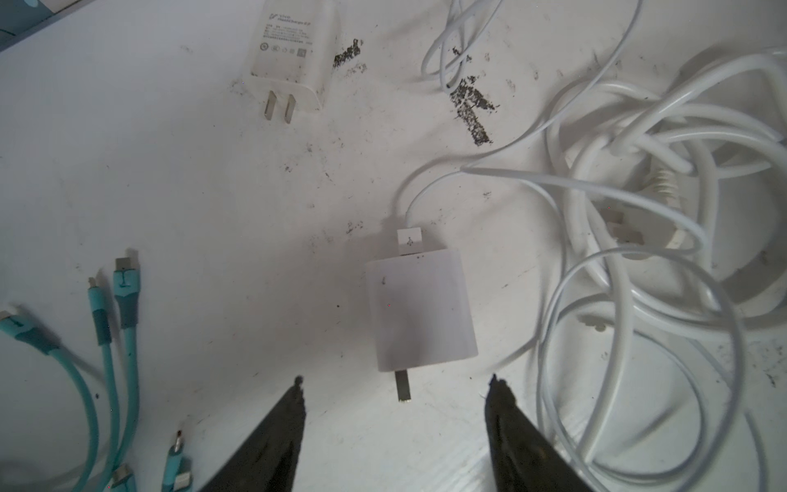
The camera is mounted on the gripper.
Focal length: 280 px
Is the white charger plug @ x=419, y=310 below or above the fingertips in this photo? above
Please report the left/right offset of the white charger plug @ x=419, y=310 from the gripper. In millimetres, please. right 15
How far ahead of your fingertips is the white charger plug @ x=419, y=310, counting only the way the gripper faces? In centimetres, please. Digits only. 4.6
